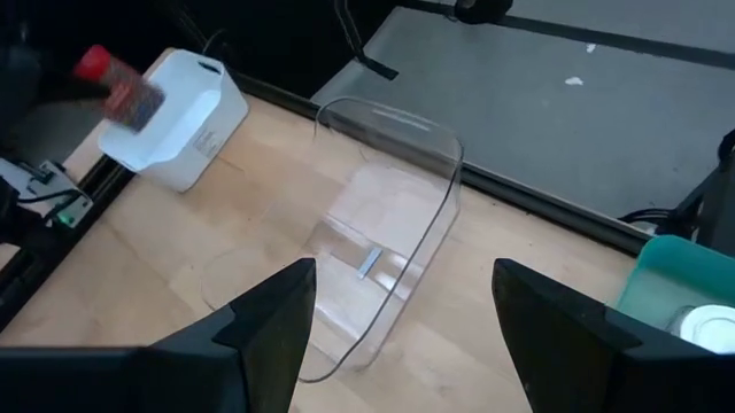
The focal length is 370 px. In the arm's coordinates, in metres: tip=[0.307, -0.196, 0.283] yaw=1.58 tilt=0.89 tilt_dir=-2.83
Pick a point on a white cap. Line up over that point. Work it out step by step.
White cap: pixel (708, 322)
Where the gripper would land: (485, 360)
Gap right in the picture ~ 0.142 m
Gap up in the picture ~ 0.009 m
Picture right, in the arm's axes = (cos(yaw), sin(yaw)) = (cos(1.58), sin(1.58)) = (-0.009, 1.000)
Picture up, in the arm's axes = (-sin(yaw), cos(yaw)) = (-1.000, -0.009)
Move = gap right * picture right + gap up * picture up = 0.142 * (-0.009, 1.000) + 0.009 * (-1.000, -0.009) = (-0.010, 0.142) m
Goal = tip + move = (0.307, -0.196) + (-0.010, 0.142) = (0.297, -0.054) m
Distance to move = sqrt((-0.010)**2 + 0.142**2) = 0.142 m
Lined up already (within 0.02 m)? 0.142 >= 0.02, so no
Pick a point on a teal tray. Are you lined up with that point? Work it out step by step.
Teal tray: pixel (682, 275)
Where the gripper would land: (485, 360)
Gap right in the picture ~ 0.177 m
Gap up in the picture ~ 0.063 m
Picture right, in the arm's axes = (cos(yaw), sin(yaw)) = (cos(1.58), sin(1.58)) = (-0.009, 1.000)
Picture up, in the arm's axes = (-sin(yaw), cos(yaw)) = (-1.000, -0.009)
Move = gap right * picture right + gap up * picture up = 0.177 * (-0.009, 1.000) + 0.063 * (-1.000, -0.009) = (-0.065, 0.176) m
Goal = tip + move = (0.307, -0.196) + (-0.065, 0.176) = (0.242, -0.020) m
Distance to move = sqrt((-0.065)**2 + 0.176**2) = 0.188 m
Lined up (within 0.02 m)? 0.188 >= 0.02, so no
